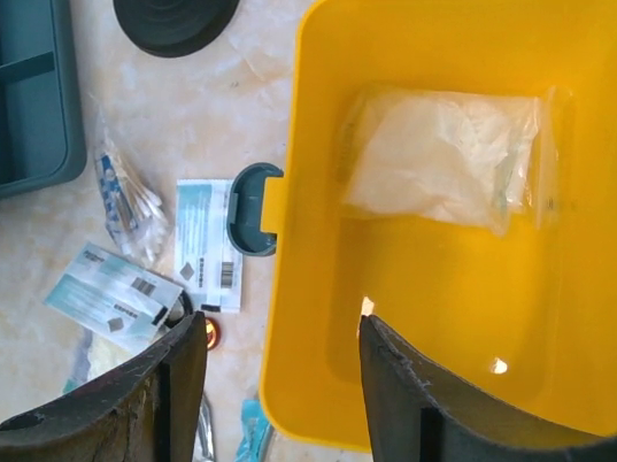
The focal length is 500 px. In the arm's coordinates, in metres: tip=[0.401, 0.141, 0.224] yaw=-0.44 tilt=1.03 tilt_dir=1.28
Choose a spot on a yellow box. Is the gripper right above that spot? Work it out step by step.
Yellow box: at (615, 303)
Where the gripper would land: (358, 326)
Error right in the image ≈ 0.124 m
Error up in the image ≈ 0.009 m
Image right, in the arm's axes = (cos(yaw), sin(yaw)) = (cos(-0.44), sin(-0.44)) = (0.905, -0.426)
Image up, in the arm's axes = (-sin(yaw), cos(yaw)) = (0.426, 0.905)
Move = error right × image right + error up × image up = 0.124 × (0.905, -0.426) + 0.009 × (0.426, 0.905) = (0.116, -0.045) m
Goal = tip + move = (0.401, 0.141) + (0.116, -0.045) = (0.517, 0.096) m
Distance to move = √(0.116² + (-0.045)²) = 0.124 m
Lined up (within 0.02 m)? 0.124 ≥ 0.02, so no
